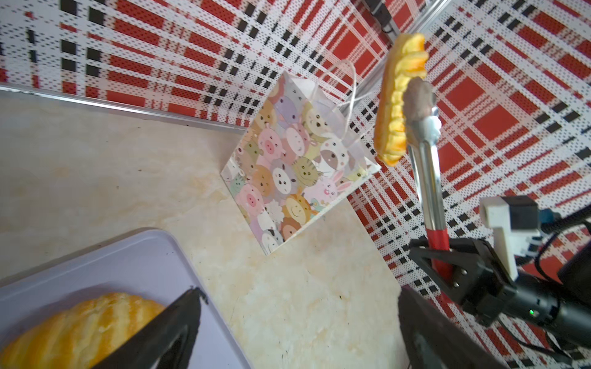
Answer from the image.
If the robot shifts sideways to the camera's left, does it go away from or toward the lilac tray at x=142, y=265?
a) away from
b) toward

b

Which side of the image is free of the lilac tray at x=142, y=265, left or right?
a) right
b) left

a

